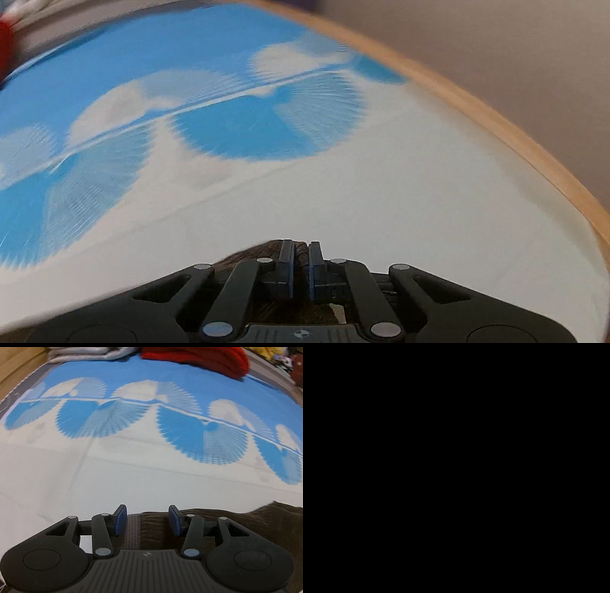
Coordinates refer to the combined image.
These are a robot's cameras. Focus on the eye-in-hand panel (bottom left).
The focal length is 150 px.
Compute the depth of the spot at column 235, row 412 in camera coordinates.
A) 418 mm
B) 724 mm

A

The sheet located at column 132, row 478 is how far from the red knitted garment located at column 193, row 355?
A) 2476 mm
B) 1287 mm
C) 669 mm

C

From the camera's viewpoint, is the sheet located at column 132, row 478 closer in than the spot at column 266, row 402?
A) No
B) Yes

B

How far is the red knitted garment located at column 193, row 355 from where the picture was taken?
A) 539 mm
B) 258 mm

A

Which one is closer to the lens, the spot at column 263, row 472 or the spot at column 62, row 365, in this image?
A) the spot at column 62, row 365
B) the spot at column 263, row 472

B

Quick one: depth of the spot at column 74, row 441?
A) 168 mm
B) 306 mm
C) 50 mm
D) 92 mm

B

